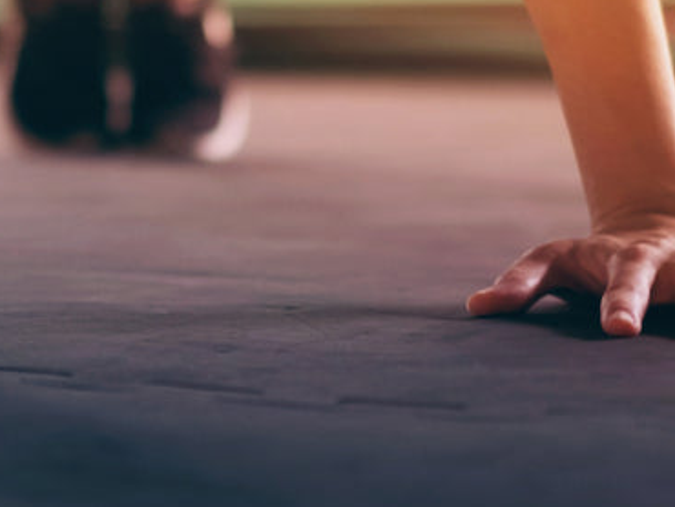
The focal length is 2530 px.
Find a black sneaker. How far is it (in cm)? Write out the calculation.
Pixel: (57, 72)
Opposite edges: (51, 2), (66, 148)
Size in the image = √((66 - 51)² + (148 - 2)²) = 147 px
Actual size ≈ 11.0 cm
Depth = focal length × actual size / size in the image = 2530 × 11.0 / 147 = 189.3 cm
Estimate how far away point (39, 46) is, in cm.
188.8
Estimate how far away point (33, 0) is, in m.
1.865
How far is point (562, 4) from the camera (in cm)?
106.1
